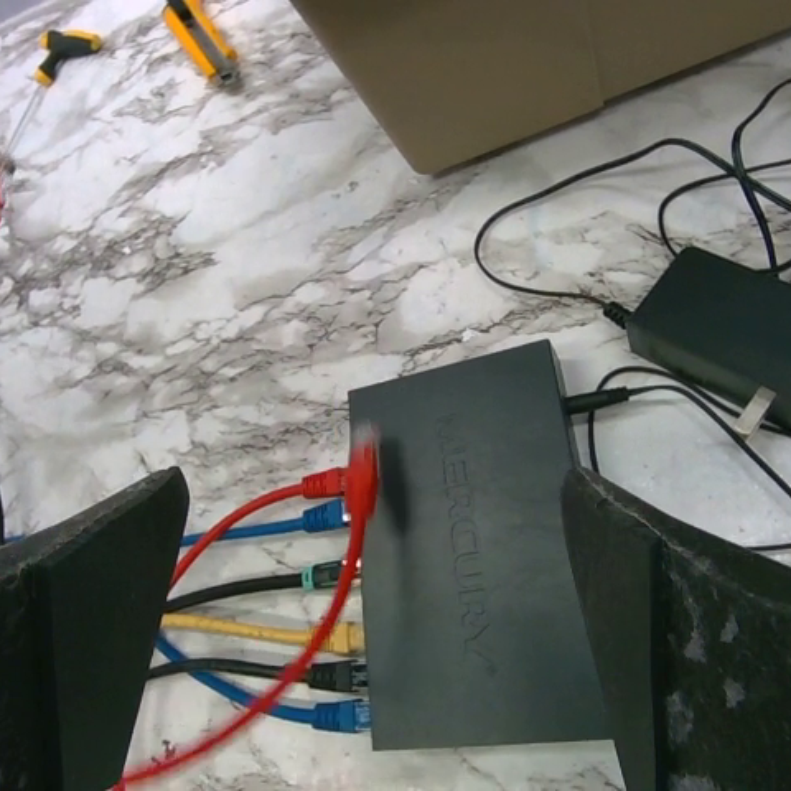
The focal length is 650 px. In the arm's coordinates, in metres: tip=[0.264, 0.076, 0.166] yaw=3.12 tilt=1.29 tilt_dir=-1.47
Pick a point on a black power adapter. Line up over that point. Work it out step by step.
Black power adapter: at (747, 330)
Where the gripper would land: (517, 561)
Offset right in the image ≈ 0.098 m
Offset up in the image ≈ 0.077 m
Image right, in the arm's axes = (cos(yaw), sin(yaw)) = (cos(3.12), sin(3.12)) = (-1.000, 0.022)
Image up, in the arm's axes = (-sin(yaw), cos(yaw)) = (-0.022, -1.000)
Move = offset right * image right + offset up * image up = 0.098 * (-1.000, 0.022) + 0.077 * (-0.022, -1.000) = (-0.100, -0.075) m
Goal = tip + move = (0.264, 0.076) + (-0.100, -0.075) = (0.164, 0.001) m
Distance to move = sqrt((-0.100)^2 + (-0.075)^2) = 0.125 m
Lined up to begin with (within 0.02 m)? 0.125 >= 0.02, so no
